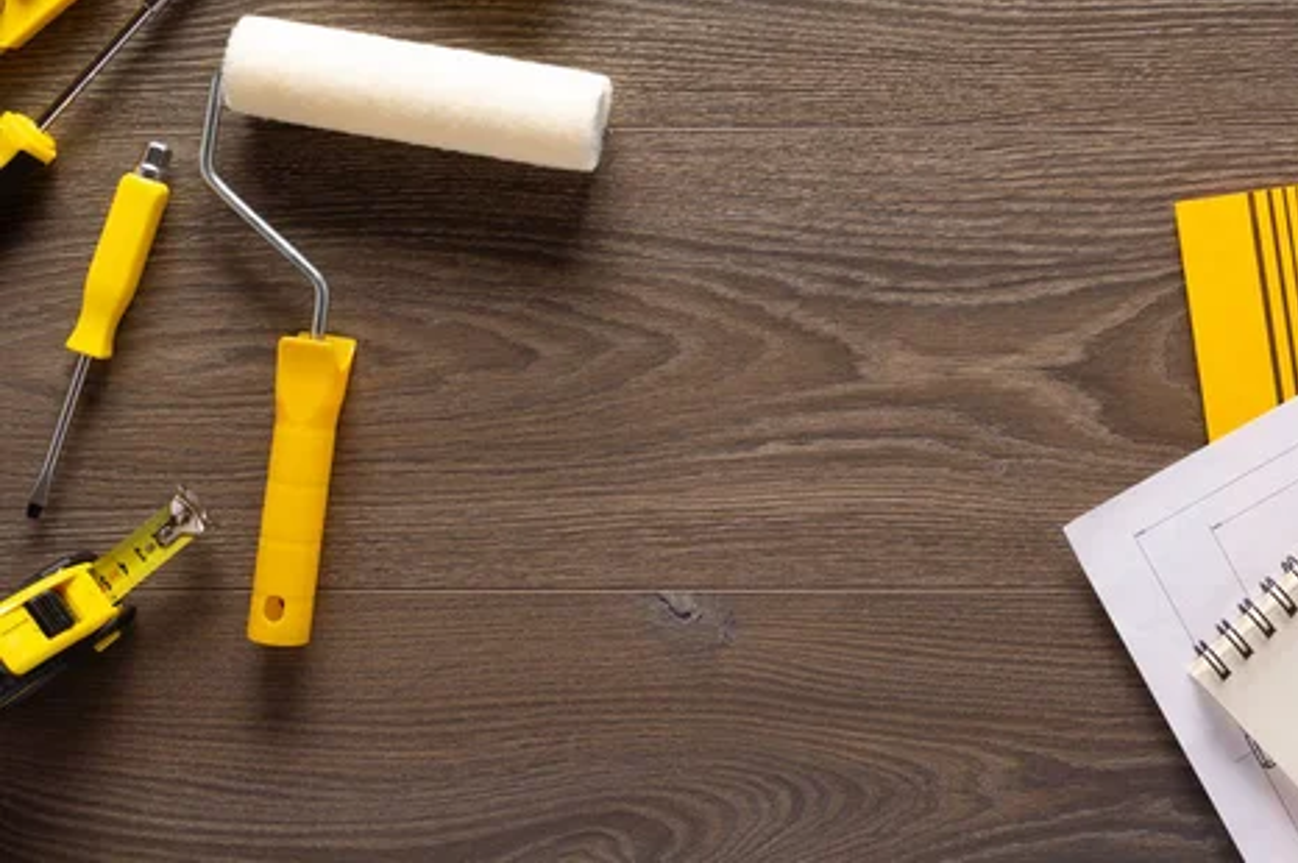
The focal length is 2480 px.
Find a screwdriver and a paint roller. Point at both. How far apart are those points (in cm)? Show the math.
Screwdriver: pixel (110, 293), depth: about 97.3 cm
Paint roller: pixel (380, 112), depth: about 94.9 cm
Offset in the image plane: about 13.0 cm
Depth offset = 97.3 - 94.9 = 2.4 cm
Straight-line distance = sqrt(offset in the image plane^2 + depth offset^2) = sqrt(13.0^2 + 2.4^2) = 13.2 cm
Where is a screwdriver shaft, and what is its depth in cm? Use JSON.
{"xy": [140, 18], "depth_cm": 97.3}
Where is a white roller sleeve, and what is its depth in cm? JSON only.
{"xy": [416, 93], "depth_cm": 94.6}
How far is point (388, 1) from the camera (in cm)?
97.9
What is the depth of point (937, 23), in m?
0.967
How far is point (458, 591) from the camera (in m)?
0.983
